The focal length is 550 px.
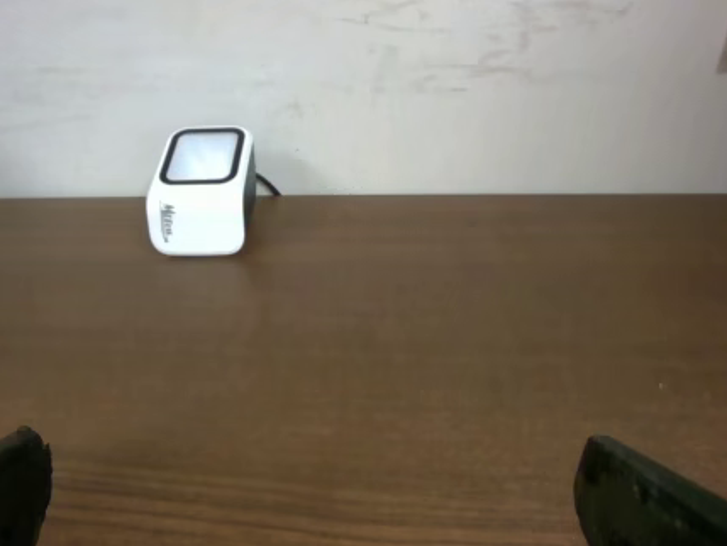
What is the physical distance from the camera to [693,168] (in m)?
0.62

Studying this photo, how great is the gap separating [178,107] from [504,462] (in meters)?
0.48

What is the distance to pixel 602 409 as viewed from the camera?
1.120 feet

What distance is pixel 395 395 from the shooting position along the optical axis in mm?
349

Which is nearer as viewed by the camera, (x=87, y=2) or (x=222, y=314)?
(x=222, y=314)

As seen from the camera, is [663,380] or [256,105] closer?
[663,380]

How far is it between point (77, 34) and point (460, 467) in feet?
1.81

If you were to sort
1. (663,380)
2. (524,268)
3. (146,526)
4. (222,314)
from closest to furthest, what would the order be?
(146,526)
(663,380)
(222,314)
(524,268)

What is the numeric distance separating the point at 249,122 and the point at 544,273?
340 mm

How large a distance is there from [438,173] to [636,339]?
0.954 ft

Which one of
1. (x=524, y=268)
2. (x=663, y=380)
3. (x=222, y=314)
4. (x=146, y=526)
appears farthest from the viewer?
(x=524, y=268)

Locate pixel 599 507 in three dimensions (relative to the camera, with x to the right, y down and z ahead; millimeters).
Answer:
(37, 37, 92)

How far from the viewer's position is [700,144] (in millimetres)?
603

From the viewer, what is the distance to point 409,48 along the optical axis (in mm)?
551

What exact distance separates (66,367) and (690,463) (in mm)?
385

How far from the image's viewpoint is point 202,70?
1.839ft

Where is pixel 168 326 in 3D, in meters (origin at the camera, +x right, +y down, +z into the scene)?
(-0.149, 0.041, 0.409)

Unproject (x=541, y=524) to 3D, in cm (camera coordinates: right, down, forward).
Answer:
(8.4, 12.0, 27.4)

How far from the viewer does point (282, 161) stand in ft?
2.01

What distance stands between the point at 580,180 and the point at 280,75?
0.34 m

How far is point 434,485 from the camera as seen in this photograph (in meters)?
0.29

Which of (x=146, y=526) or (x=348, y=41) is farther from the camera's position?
(x=348, y=41)

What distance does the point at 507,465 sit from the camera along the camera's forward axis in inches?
11.97
